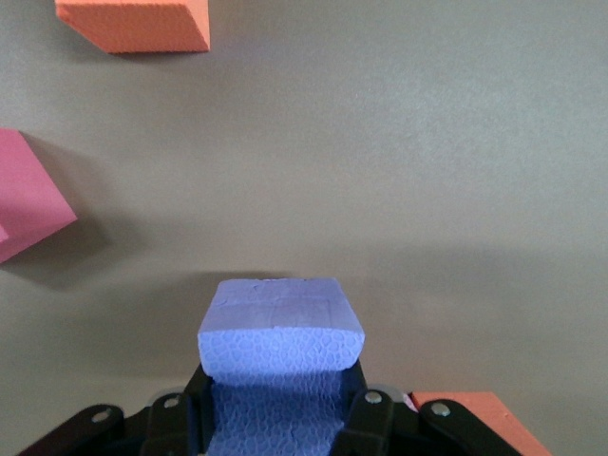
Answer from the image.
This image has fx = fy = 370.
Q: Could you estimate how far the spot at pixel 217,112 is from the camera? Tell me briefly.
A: The spot at pixel 217,112 appears at a camera distance of 0.220 m.
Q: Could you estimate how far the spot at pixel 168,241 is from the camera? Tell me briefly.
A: The spot at pixel 168,241 appears at a camera distance of 0.230 m.
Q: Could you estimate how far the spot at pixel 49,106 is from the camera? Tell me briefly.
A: The spot at pixel 49,106 appears at a camera distance of 0.212 m.
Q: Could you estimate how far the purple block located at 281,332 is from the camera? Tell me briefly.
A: The purple block located at 281,332 appears at a camera distance of 0.129 m.
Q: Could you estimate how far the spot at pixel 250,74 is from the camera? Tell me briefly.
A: The spot at pixel 250,74 appears at a camera distance of 0.218 m.
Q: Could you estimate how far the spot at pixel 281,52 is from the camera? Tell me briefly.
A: The spot at pixel 281,52 appears at a camera distance of 0.217 m.
